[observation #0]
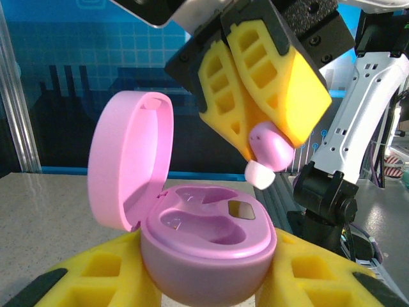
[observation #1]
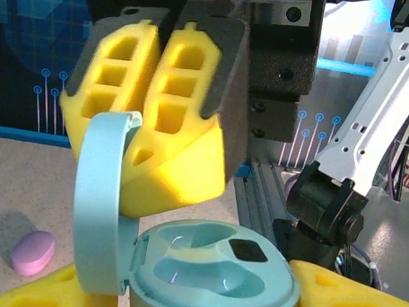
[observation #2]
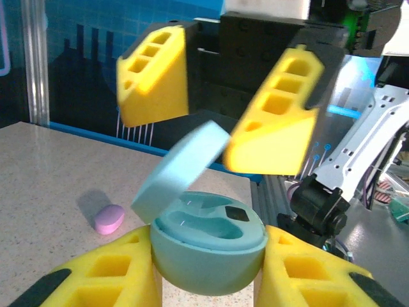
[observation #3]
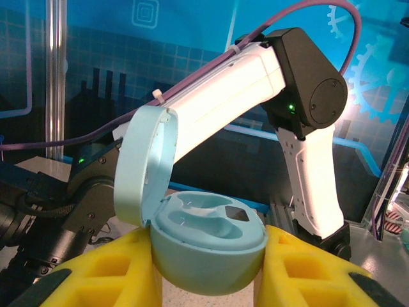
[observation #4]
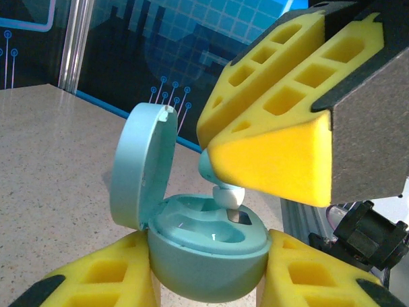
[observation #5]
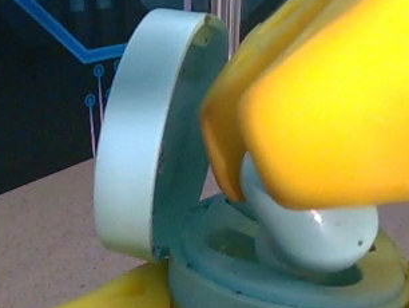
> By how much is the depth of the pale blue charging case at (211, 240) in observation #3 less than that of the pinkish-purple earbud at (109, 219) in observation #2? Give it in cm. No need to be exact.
35 centimeters
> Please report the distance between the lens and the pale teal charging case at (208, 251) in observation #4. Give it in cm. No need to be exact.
7 centimeters
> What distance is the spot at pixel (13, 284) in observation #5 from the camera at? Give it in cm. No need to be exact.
52 centimeters
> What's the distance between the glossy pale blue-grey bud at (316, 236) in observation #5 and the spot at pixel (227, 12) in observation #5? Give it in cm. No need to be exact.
86 centimeters
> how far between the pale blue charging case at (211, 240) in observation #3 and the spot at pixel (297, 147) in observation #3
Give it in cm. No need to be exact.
28 centimeters
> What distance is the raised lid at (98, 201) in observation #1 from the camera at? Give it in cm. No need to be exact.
6 centimeters
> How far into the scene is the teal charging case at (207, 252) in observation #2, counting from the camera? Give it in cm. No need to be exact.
6 centimeters
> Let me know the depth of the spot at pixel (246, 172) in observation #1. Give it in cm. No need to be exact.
77 centimeters
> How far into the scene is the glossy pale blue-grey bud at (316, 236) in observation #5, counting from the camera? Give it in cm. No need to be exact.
7 centimeters
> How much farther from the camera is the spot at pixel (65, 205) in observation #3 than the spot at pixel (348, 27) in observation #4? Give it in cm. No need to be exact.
14 centimeters
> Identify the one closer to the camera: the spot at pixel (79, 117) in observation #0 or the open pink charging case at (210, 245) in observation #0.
the open pink charging case at (210, 245) in observation #0
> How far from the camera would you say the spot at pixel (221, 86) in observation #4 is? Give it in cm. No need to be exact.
11 centimeters
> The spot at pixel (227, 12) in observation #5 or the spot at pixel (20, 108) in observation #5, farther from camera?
the spot at pixel (227, 12) in observation #5
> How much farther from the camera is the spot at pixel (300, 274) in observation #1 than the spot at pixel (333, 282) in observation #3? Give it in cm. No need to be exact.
3 centimeters
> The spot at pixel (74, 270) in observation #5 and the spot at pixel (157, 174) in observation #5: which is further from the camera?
the spot at pixel (74, 270) in observation #5
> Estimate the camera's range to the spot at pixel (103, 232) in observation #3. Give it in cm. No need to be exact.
50 centimeters
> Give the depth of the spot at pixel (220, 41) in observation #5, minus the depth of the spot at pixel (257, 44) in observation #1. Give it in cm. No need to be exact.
-5 centimeters
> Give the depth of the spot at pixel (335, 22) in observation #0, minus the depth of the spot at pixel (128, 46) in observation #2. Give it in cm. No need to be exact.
-55 centimeters
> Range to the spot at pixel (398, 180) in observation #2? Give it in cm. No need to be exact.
96 centimeters
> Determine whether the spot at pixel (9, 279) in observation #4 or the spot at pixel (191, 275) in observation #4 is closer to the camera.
the spot at pixel (191, 275) in observation #4
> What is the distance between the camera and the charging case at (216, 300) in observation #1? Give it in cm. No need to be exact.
7 centimeters
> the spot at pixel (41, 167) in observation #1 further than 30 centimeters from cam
yep
